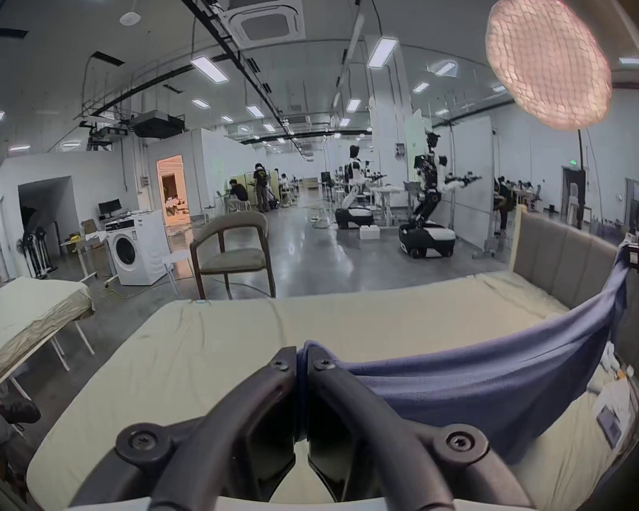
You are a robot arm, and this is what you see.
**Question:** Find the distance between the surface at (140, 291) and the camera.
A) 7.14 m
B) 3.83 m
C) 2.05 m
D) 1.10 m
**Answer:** C

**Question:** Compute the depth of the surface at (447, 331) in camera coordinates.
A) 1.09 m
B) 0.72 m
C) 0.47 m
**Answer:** B

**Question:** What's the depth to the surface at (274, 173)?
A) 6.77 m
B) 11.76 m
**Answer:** A

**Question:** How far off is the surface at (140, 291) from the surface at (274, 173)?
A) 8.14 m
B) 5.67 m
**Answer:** B

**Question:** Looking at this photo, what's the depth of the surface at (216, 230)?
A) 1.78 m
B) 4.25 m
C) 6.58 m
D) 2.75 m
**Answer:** A

